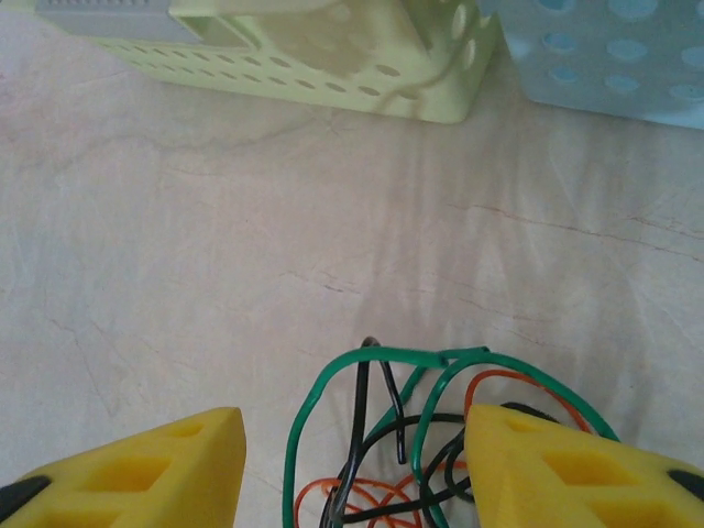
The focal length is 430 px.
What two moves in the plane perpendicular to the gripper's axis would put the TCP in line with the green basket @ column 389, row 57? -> 1.0 centimeters right / 7.1 centimeters up
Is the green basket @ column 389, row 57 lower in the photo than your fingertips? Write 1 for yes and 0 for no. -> 0
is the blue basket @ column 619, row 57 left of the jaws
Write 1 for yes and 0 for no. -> 0
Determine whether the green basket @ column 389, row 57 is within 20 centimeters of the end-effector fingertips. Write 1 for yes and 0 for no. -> 1
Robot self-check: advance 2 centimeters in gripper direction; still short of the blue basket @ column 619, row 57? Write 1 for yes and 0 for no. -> 1
